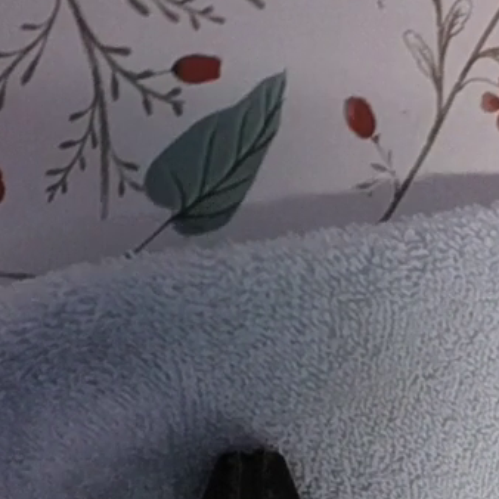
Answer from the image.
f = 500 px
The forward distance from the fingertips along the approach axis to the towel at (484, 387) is 7 millimetres.
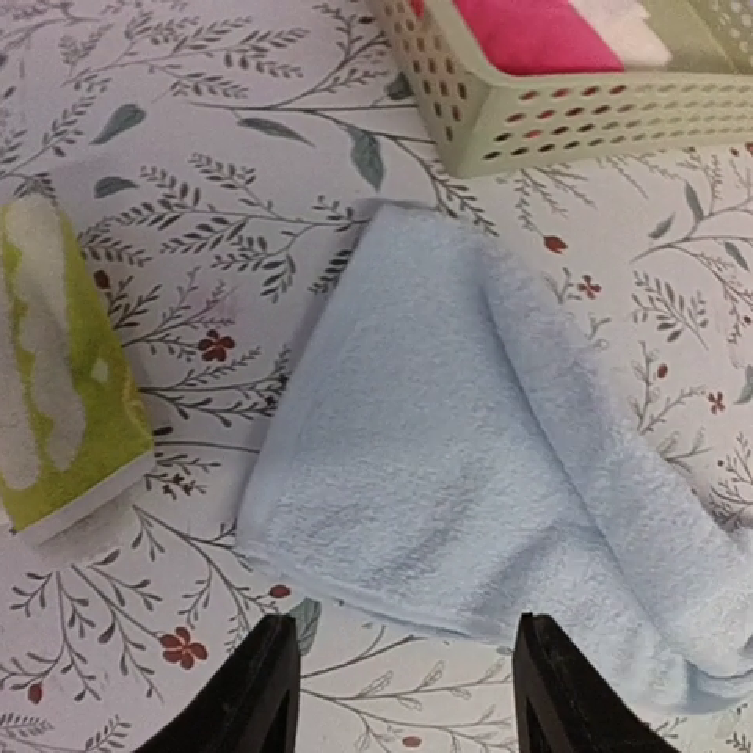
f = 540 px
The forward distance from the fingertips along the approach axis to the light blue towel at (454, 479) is 114 millimetres.
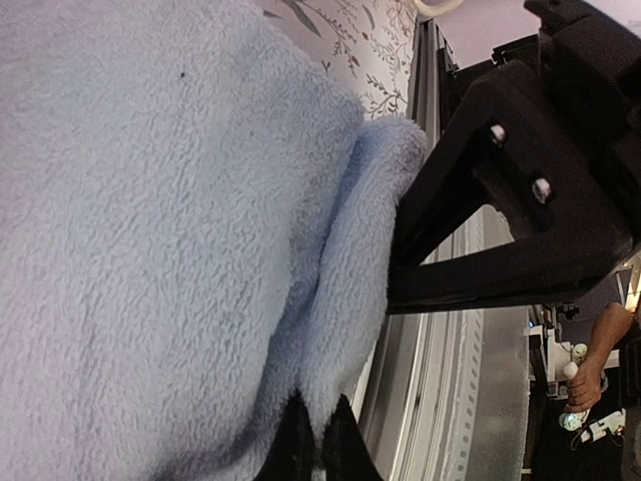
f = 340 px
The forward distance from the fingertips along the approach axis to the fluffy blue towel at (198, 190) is 14 millimetres.
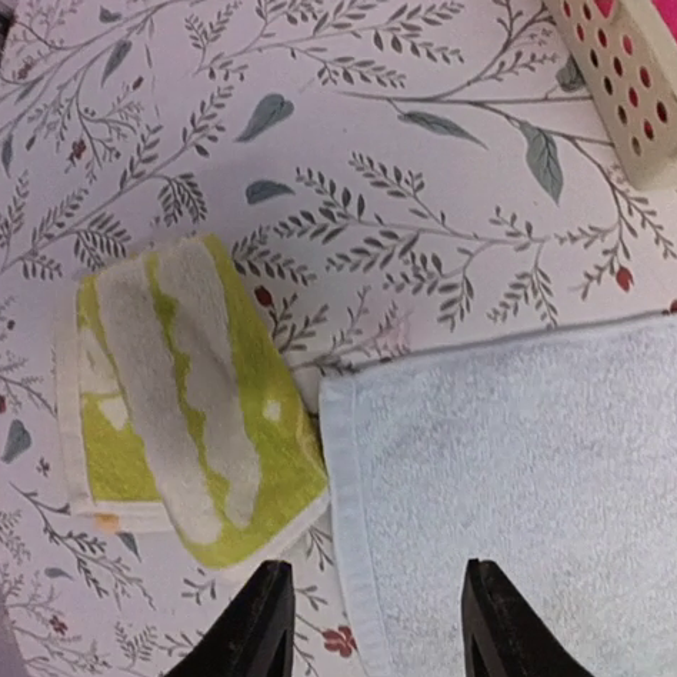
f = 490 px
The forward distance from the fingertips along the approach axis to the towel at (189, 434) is 62 millimetres.
